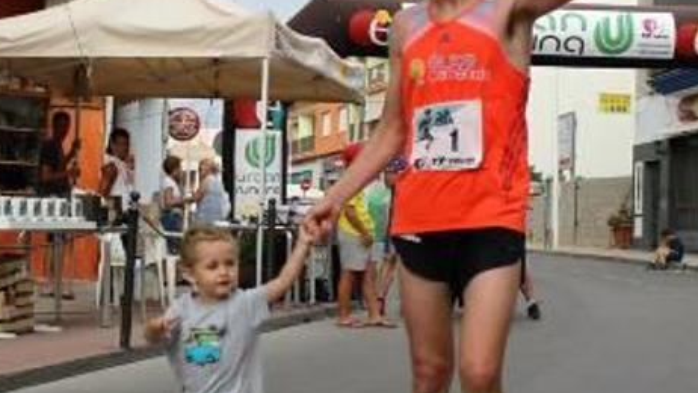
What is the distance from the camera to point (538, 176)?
54.5 meters

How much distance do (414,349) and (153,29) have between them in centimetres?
872

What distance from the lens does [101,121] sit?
21.3 meters

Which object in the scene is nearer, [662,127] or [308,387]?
[308,387]

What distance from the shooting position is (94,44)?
1252cm

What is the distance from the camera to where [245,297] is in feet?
15.7

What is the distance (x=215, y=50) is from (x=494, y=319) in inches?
349

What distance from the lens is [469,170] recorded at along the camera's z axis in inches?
162

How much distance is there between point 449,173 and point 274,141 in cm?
1216

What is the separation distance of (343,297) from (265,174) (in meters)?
2.07

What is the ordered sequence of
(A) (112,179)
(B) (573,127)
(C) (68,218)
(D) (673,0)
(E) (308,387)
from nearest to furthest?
(E) (308,387), (C) (68,218), (A) (112,179), (D) (673,0), (B) (573,127)

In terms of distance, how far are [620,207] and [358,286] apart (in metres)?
28.5

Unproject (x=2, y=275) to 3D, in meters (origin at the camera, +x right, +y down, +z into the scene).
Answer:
(-2.86, 0.65, 11.59)

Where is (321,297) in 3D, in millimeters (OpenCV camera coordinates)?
(-329, 1180, 16566)

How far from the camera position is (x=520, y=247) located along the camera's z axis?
13.6ft

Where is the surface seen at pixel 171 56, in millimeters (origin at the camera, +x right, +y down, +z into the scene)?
(-1581, -1244, 12558)

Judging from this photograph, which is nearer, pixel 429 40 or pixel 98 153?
pixel 429 40

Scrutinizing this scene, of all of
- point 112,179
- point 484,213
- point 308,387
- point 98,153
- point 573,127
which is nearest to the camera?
point 484,213

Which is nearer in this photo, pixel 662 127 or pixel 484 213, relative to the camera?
pixel 484 213

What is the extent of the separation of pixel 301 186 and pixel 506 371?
19240 millimetres

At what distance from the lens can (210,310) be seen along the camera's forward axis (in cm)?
473

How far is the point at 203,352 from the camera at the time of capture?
467 cm

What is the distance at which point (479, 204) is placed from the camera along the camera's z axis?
4112mm
